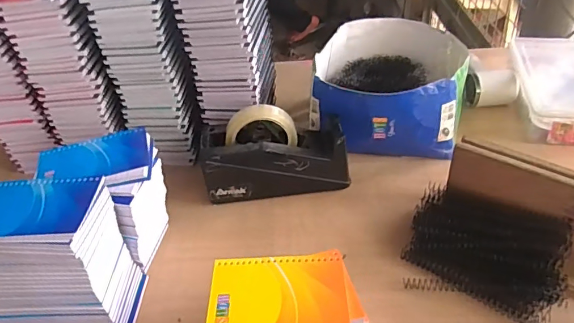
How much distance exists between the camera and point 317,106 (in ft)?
2.238

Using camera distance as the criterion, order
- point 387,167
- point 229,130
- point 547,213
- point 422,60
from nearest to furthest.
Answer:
point 547,213 → point 229,130 → point 387,167 → point 422,60

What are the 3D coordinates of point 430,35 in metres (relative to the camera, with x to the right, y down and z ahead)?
(0.247, -0.217, 0.765)

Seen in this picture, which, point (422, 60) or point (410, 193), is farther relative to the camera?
point (422, 60)

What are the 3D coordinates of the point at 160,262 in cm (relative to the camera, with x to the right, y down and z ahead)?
(-17.1, 13.6, 59.5)

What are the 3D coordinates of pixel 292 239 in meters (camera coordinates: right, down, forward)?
(0.007, 0.107, 0.606)

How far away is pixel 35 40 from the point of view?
0.612m

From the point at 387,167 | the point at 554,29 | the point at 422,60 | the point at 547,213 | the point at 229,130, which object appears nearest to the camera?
the point at 547,213

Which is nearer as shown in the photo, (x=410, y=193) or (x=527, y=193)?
(x=527, y=193)

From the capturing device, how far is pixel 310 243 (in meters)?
0.600

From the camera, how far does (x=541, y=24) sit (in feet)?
3.386

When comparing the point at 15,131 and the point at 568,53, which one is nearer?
the point at 15,131

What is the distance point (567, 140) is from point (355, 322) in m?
0.509

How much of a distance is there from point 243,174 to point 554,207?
1.269ft

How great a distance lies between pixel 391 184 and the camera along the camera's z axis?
0.677m

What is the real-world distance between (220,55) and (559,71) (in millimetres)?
631

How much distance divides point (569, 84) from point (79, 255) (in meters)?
0.839

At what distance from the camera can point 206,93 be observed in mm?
668

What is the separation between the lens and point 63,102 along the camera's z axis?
668mm

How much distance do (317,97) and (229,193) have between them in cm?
19.6

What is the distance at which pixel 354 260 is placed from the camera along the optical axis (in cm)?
56.9

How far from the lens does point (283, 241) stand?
60.3cm

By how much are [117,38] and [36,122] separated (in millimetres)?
214
